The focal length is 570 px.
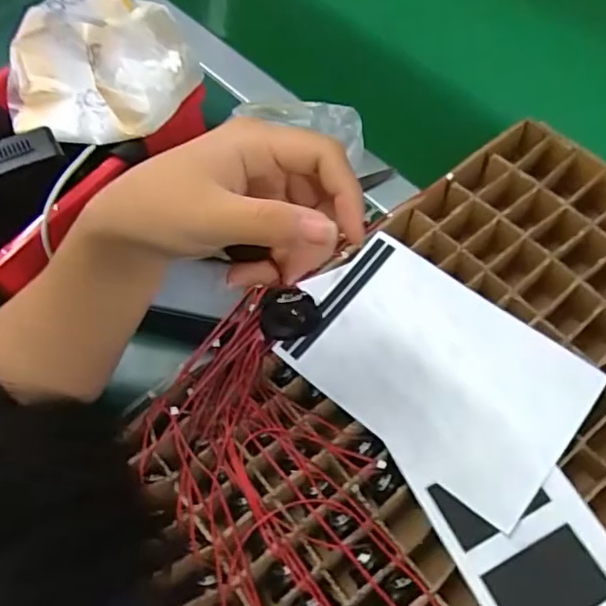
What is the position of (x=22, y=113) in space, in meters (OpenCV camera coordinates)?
(-0.248, -0.168, 0.501)

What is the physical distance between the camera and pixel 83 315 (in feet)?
1.031

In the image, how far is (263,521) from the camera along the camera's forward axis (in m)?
0.342

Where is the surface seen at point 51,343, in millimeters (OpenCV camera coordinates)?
(-143, 23, 326)

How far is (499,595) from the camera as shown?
313mm

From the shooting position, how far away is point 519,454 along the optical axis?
344mm

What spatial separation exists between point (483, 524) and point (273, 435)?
0.135 metres

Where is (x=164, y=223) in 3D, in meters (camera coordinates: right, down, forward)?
(-0.058, -0.033, 0.239)

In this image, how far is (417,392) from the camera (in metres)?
0.377

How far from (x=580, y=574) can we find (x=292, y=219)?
0.255 m

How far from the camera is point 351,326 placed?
401mm

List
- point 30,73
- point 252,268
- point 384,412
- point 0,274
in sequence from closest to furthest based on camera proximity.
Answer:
point 252,268, point 384,412, point 0,274, point 30,73

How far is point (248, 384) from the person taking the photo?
378 mm

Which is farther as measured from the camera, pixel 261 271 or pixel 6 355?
pixel 6 355

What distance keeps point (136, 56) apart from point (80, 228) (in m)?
0.220

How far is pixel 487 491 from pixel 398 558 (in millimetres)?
65

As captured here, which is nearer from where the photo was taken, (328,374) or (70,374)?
(70,374)

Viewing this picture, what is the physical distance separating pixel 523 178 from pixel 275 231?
0.955ft

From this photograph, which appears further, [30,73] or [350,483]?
[30,73]

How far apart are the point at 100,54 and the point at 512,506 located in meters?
0.417

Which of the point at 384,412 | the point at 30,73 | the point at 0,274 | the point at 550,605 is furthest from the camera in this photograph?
the point at 30,73

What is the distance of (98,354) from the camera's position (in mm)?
328

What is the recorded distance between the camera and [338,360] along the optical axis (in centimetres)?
38.7
